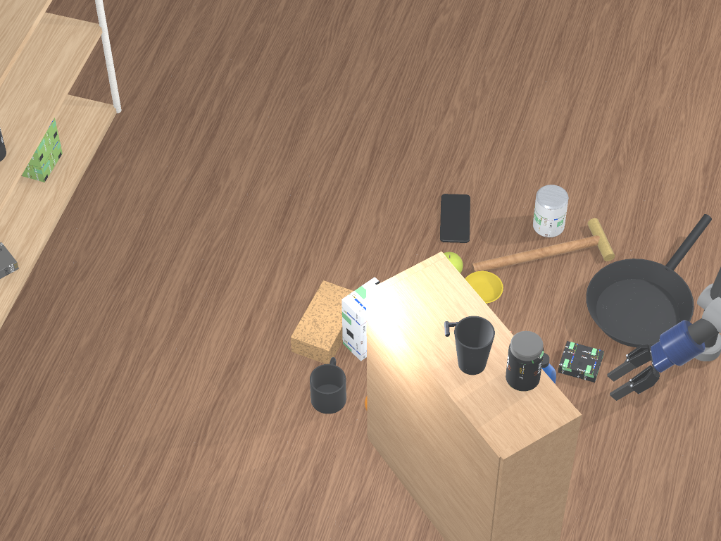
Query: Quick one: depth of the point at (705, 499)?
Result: 353 cm
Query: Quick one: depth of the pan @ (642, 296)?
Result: 385 cm
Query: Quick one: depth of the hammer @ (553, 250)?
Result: 391 cm
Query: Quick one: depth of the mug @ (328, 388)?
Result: 370 cm
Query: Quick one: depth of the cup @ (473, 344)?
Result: 312 cm
